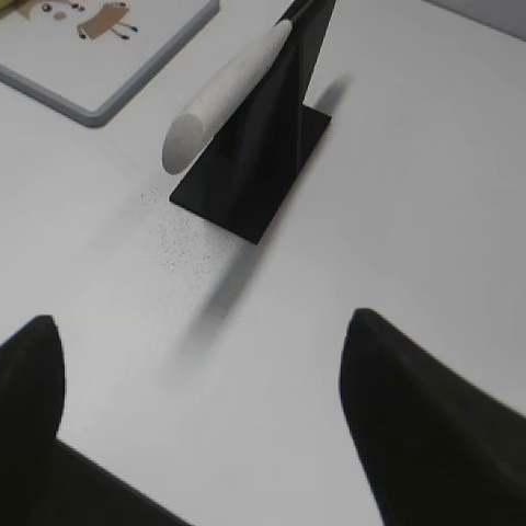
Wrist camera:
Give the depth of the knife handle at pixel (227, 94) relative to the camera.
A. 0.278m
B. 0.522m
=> A
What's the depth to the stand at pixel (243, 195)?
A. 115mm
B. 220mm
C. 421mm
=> C
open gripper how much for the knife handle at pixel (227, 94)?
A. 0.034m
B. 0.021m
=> B
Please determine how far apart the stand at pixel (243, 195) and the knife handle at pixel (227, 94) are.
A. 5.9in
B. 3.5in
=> A
